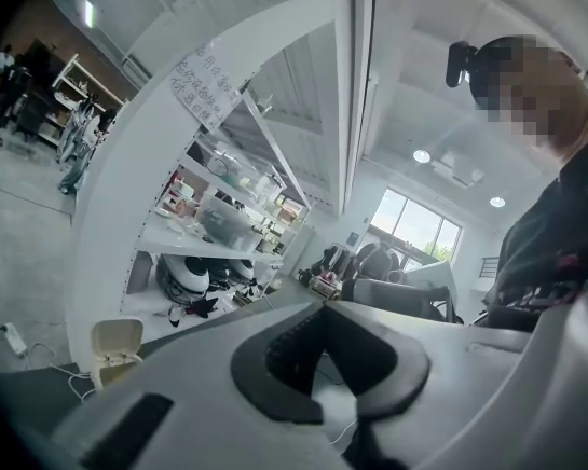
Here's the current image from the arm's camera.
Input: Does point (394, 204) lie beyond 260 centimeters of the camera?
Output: yes
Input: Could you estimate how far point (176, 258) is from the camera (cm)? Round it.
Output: roughly 101 centimeters
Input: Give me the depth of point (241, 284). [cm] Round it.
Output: roughly 156 centimeters
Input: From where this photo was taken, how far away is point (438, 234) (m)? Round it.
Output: roughly 3.94 meters
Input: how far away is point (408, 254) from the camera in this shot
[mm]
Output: roughly 4147 millimeters
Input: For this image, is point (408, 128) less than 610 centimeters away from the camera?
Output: yes
